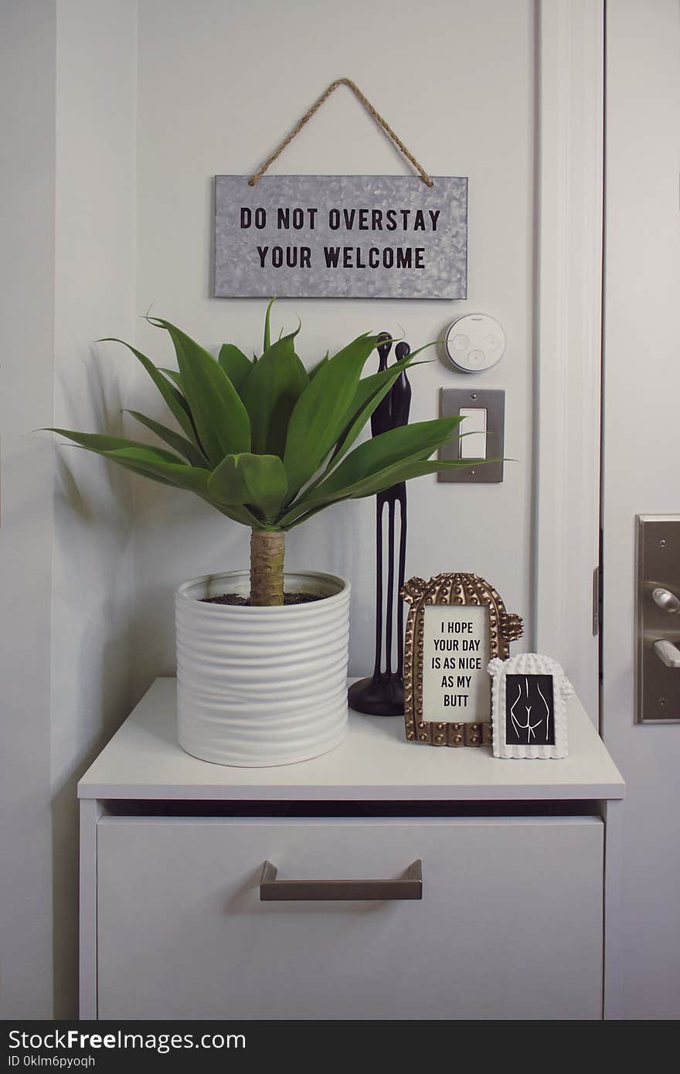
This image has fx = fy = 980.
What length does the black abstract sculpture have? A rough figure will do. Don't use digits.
Forty-two centimetres

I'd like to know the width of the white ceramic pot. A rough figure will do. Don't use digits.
Seventeen centimetres

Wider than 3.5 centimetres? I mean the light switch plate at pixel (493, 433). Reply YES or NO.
YES

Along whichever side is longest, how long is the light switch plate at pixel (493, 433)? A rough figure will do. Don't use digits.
Eleven centimetres

